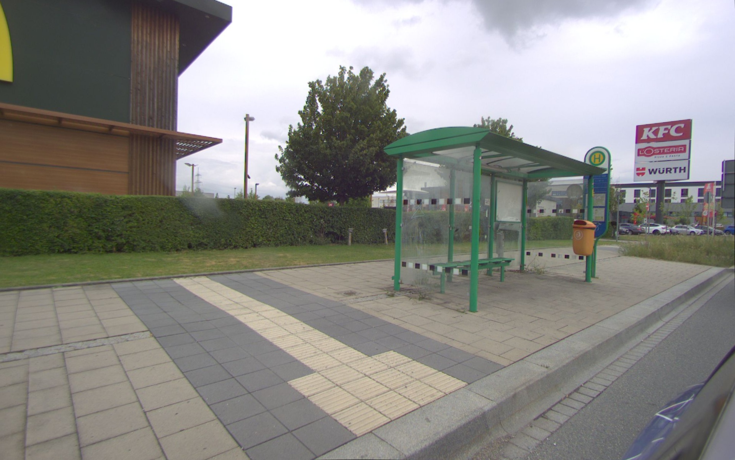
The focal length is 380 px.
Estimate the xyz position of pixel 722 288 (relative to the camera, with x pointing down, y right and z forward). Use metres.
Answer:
(1.39, 8.37, 8.83)

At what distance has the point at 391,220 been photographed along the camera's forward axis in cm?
1515

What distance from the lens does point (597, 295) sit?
662 centimetres

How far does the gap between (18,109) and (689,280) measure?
19.1m

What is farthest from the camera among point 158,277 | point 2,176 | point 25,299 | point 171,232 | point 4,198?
point 2,176

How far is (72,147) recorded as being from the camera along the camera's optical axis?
13426 millimetres

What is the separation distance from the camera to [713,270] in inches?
425

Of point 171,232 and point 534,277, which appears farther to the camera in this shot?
point 171,232

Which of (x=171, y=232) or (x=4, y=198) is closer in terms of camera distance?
(x=4, y=198)

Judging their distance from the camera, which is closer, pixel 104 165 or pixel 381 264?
pixel 381 264

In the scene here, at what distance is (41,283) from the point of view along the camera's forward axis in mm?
5645

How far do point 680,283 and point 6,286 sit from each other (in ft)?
40.3

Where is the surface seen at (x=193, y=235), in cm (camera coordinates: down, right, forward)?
(25, -459, 1034)

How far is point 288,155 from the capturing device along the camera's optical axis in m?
13.6

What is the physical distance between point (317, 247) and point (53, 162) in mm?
9745

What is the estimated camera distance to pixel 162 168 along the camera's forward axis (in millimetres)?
15210

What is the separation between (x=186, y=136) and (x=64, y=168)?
4140 millimetres

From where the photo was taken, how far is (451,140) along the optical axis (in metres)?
5.50

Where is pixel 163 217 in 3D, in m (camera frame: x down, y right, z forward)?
(-0.21, -5.14, 9.79)

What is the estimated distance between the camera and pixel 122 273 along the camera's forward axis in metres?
6.62

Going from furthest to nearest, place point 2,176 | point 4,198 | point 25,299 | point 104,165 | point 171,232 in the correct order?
1. point 104,165
2. point 2,176
3. point 171,232
4. point 4,198
5. point 25,299

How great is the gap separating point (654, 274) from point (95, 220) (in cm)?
1359

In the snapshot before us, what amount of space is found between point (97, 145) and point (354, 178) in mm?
9539
